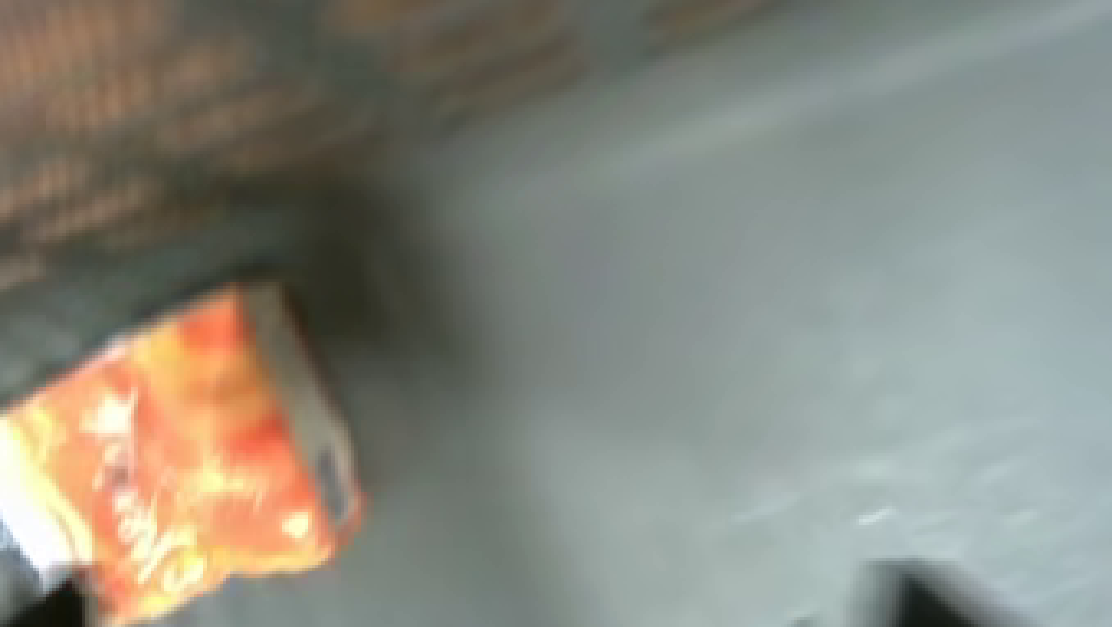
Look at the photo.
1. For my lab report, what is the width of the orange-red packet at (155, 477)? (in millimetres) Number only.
66
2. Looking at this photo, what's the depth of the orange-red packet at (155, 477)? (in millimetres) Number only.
196
